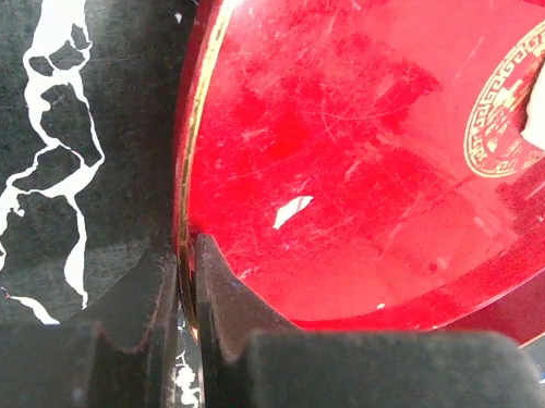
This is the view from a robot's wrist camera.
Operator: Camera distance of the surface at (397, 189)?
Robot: About 7.1in
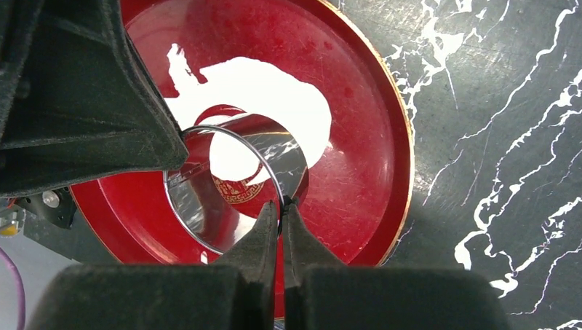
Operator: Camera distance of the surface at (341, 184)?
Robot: About 10.4in
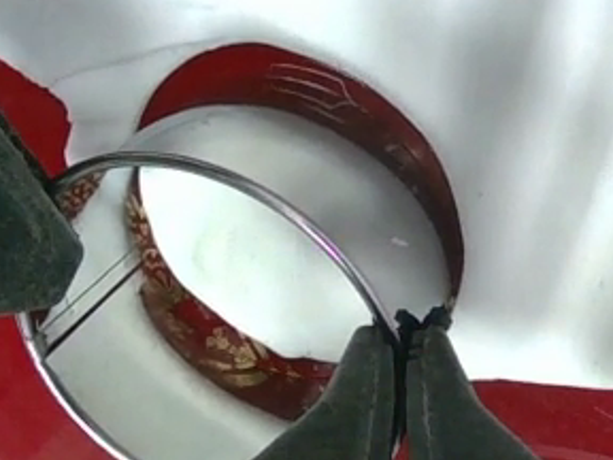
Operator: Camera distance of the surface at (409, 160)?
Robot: About 6.0in
